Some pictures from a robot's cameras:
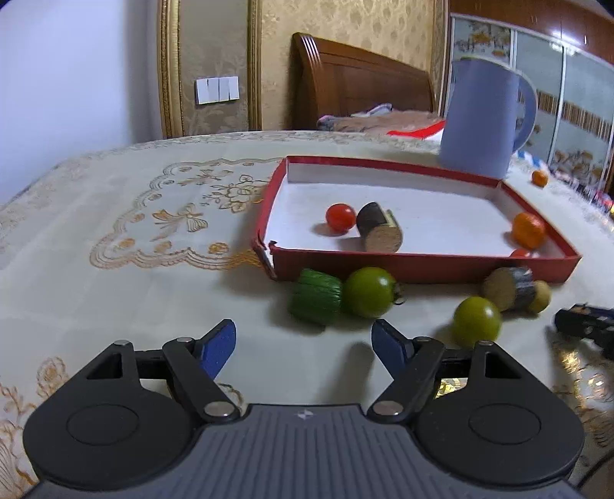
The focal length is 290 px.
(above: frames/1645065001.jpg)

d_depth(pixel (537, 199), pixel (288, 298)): 21 centimetres
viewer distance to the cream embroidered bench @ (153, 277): 21 centimetres
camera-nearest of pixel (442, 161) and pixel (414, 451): pixel (414, 451)
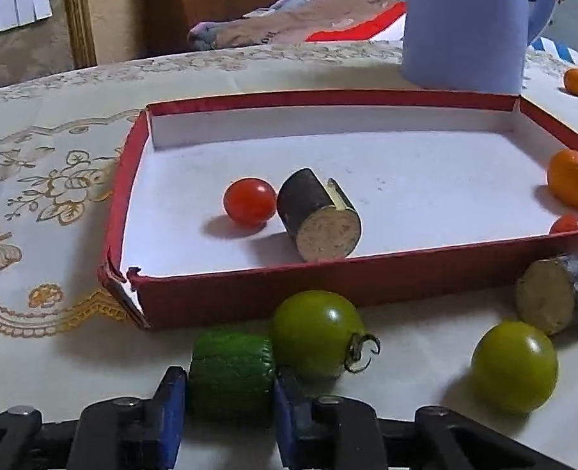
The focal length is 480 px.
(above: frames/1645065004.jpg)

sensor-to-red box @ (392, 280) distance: 20 centimetres
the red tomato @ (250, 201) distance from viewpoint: 24 centimetres
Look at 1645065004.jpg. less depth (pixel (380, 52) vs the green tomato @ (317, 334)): the green tomato @ (317, 334)
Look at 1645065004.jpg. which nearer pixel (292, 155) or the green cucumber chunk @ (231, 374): the green cucumber chunk @ (231, 374)
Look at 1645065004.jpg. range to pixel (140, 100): 45 centimetres
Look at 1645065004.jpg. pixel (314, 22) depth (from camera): 127 centimetres
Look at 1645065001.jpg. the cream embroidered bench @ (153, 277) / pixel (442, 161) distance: 52 centimetres
